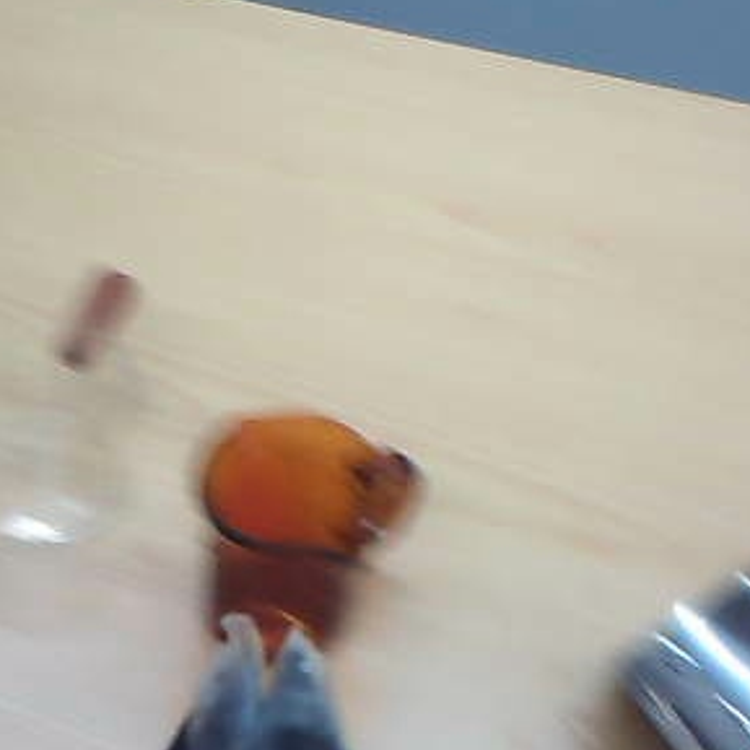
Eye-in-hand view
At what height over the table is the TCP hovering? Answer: 25.1 cm
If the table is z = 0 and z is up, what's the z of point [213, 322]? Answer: 0.0 cm
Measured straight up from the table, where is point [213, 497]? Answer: 5.9 cm
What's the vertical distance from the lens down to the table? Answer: 33.5 cm
